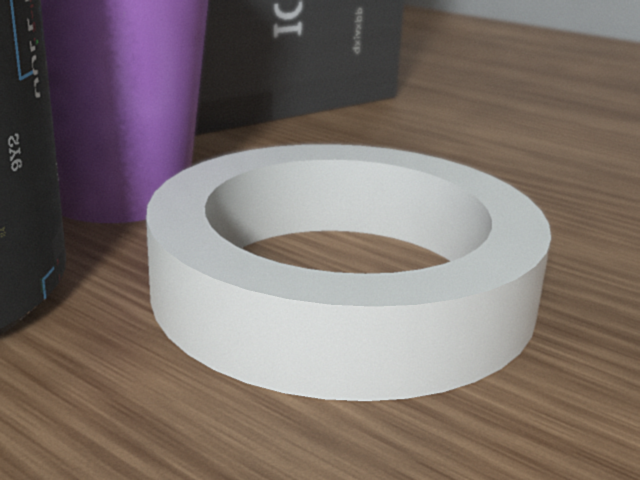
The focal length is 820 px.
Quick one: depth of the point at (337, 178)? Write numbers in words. twenty-six centimetres
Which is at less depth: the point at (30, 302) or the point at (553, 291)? the point at (30, 302)
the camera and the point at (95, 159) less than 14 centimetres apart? no
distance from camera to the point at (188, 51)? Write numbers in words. twenty-five centimetres
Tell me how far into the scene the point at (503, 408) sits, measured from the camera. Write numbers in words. eighteen centimetres
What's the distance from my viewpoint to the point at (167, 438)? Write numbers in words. seventeen centimetres
